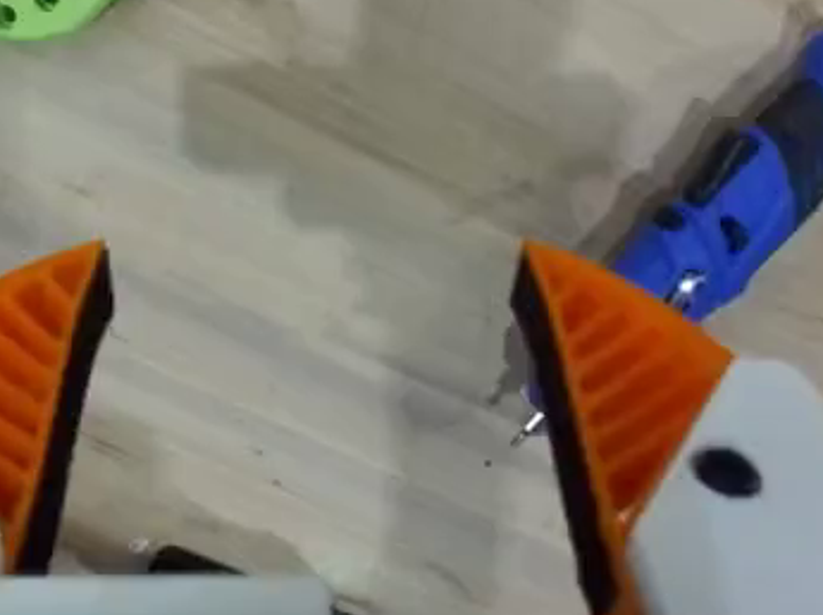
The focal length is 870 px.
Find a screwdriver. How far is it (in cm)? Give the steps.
Pixel: (759, 189)
Edges: (720, 134), (807, 216)
Span in the image = √((807 − 720)² + (216 − 134)²) = 120 px
Real span ≈ 4.9 cm
Distance = focal length × real span / span in the image = 870 × 4.9 / 120 = 35.5 cm
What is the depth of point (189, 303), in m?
0.423
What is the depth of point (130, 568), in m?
0.492
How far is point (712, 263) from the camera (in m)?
0.367
